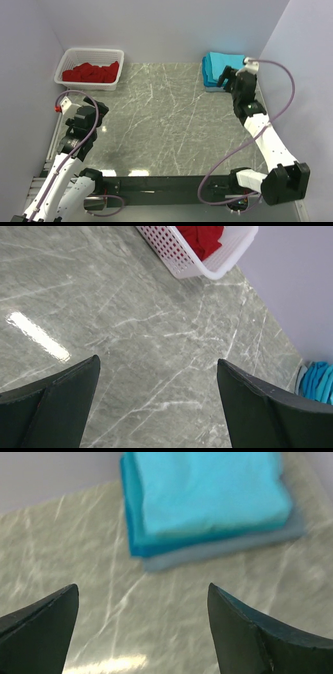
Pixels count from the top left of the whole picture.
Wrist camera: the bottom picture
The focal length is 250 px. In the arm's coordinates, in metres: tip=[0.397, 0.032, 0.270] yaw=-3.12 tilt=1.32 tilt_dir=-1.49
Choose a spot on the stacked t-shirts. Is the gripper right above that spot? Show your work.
Stacked t-shirts: at (206, 478)
Going straight down, the gripper lands at: (191, 644)
Offset right in the picture ≈ 0.049 m
Offset up in the picture ≈ 0.227 m
Picture right, in the arm's axes = (cos(yaw), sin(yaw)) = (cos(-3.12), sin(-3.12)) = (-1.000, -0.022)
Picture up, in the arm's axes = (-sin(yaw), cos(yaw)) = (0.022, -1.000)
Move = offset right * picture right + offset up * picture up = 0.049 * (-1.000, -0.022) + 0.227 * (0.022, -1.000) = (-0.044, -0.228) m
New position = tip + move = (0.397, 0.032) + (-0.044, -0.228) = (0.353, -0.196) m
Length of the move = sqrt((-0.044)^2 + (-0.228)^2) = 0.232 m
Lined up (within 0.02 m)? 0.232 >= 0.02, so no
